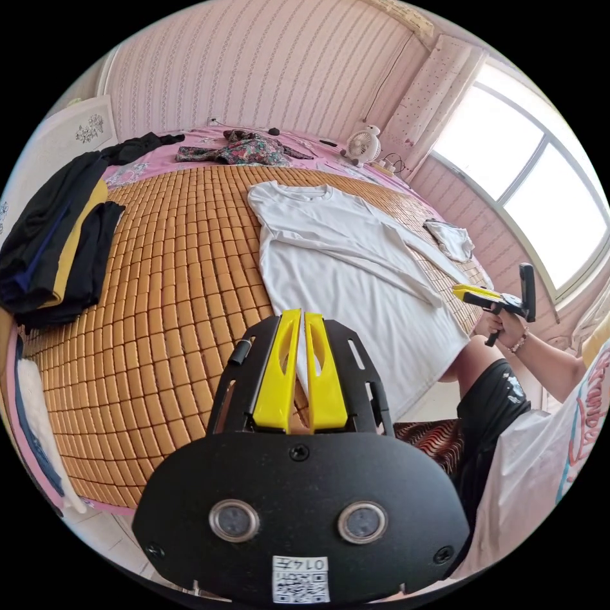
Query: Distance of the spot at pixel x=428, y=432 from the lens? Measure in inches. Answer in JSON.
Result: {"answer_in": 17.1}
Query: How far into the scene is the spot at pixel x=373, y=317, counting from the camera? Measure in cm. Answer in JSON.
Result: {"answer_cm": 37.1}
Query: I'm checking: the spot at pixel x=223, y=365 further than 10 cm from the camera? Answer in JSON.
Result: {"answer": true}
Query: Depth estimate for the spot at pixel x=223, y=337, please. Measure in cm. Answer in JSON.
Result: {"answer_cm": 26.8}
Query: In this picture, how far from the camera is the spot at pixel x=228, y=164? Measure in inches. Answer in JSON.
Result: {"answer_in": 23.2}
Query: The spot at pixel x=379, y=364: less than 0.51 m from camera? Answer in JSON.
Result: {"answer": true}
